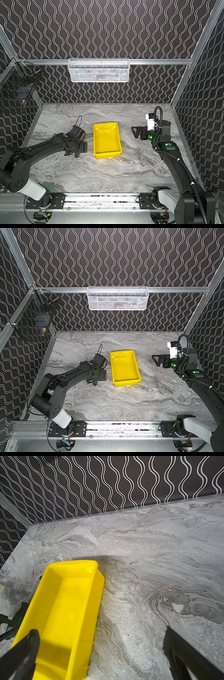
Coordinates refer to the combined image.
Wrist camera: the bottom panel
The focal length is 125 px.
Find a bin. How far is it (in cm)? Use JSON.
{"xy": [65, 607], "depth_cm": 37.1}
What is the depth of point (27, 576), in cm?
53.0
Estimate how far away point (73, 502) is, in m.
0.587
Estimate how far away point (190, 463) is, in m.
0.344
